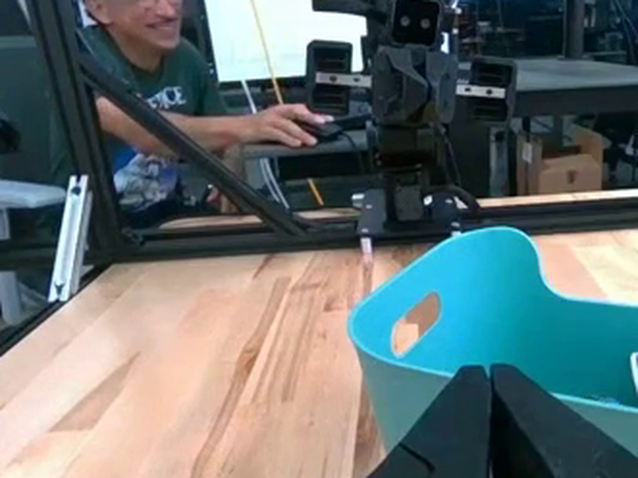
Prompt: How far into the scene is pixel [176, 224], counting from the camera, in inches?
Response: 34.7 inches from the camera.

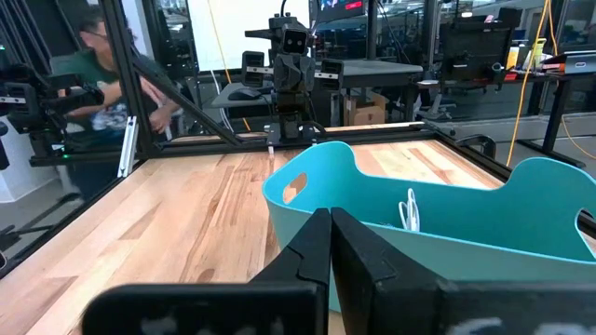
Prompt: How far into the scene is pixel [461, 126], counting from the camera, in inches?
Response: 138.1 inches from the camera.

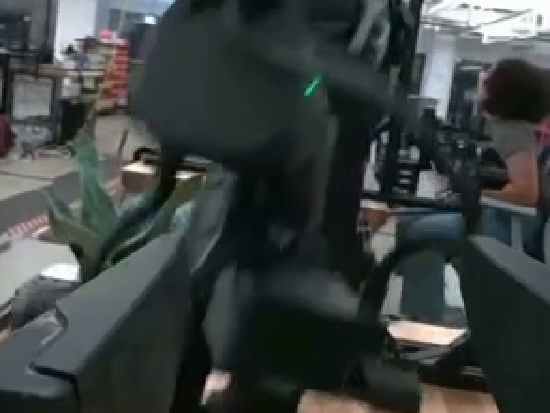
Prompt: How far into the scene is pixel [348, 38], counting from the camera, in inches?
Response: 8.7 inches from the camera.

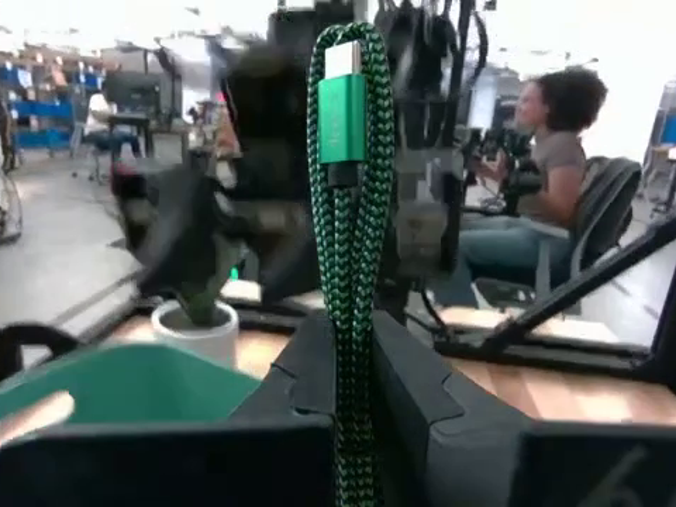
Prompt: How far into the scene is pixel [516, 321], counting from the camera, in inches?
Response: 23.8 inches from the camera.

